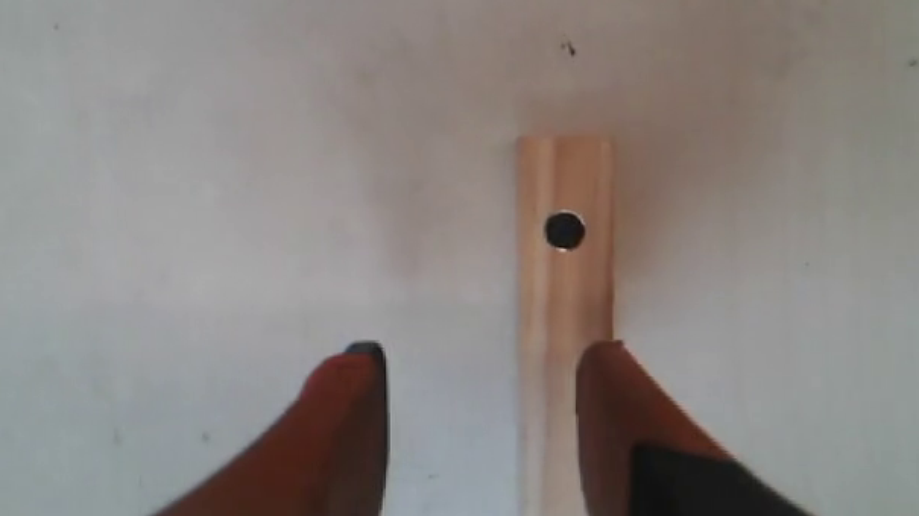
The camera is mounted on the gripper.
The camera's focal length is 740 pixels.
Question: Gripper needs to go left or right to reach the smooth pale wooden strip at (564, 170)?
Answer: right

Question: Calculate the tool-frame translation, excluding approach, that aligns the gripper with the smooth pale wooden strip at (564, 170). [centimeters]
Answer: right 1.4, up 2.9

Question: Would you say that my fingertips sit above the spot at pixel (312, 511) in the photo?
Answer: yes

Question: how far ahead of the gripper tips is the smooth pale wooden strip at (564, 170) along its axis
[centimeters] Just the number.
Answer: 2.7

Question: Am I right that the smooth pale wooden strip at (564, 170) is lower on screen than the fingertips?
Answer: no

